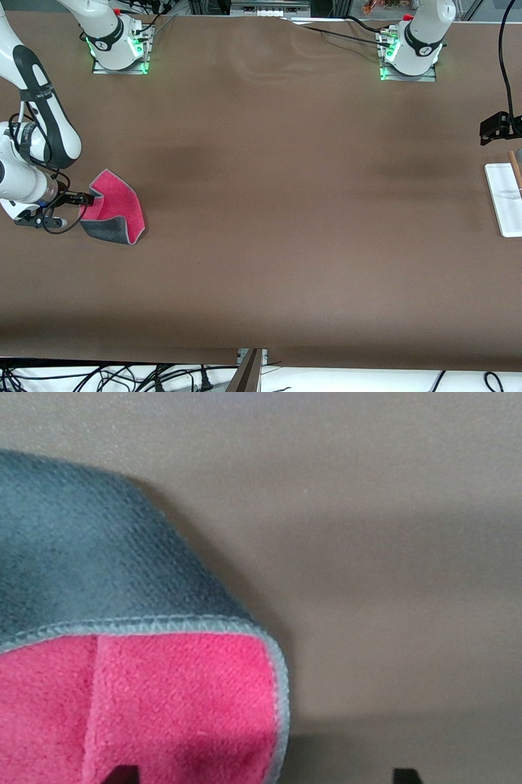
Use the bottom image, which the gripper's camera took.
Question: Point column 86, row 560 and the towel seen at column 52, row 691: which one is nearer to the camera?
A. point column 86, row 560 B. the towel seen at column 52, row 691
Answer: A

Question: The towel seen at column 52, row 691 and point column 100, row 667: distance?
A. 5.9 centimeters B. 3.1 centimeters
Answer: B

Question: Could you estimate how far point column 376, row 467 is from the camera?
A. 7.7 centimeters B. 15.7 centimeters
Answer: B

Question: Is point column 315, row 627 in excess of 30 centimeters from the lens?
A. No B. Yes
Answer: A

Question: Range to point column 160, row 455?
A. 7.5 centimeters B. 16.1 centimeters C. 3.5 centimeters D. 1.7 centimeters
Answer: B

